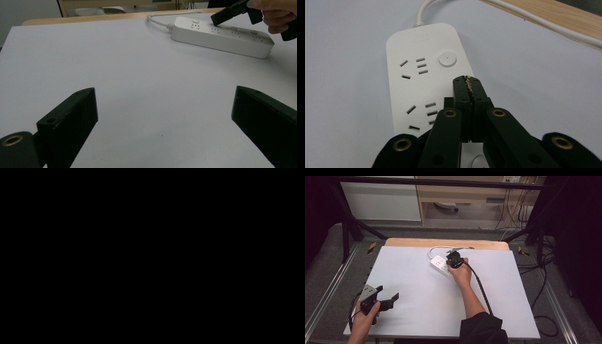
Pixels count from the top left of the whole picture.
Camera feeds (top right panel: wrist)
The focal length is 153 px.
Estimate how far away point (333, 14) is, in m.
0.21
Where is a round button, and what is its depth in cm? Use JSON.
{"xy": [447, 59], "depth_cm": 12.6}
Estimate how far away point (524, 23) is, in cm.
19.0
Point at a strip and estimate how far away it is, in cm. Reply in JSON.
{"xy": [410, 52], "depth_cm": 13.2}
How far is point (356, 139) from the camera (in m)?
0.13
